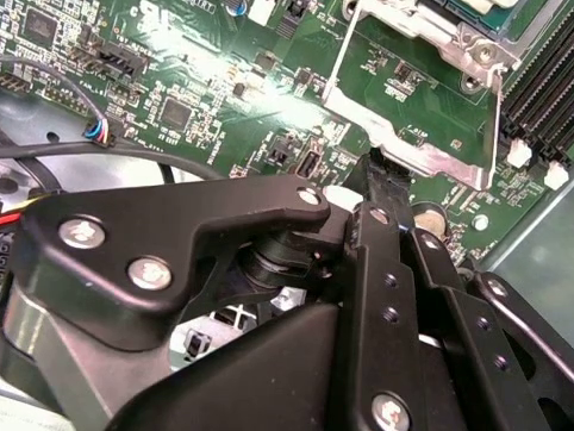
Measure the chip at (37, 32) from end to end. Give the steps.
Actual size ≈ 1.2 cm
Edge pixels: (34, 43), (44, 14)
Size in pixels = √((44 - 34)² + (43 - 14)²) = 31 px
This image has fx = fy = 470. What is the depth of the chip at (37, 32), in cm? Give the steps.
Distance = focal length · actual size / size in pixels = 470 · 1.2 / 31 = 18.2 cm
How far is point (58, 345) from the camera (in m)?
0.067
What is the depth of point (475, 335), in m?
0.090
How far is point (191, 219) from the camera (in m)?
0.087
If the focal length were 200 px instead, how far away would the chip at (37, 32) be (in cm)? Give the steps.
Distance = focal length · actual size / size in pixels = 200 · 1.2 / 31 = 7.7 cm
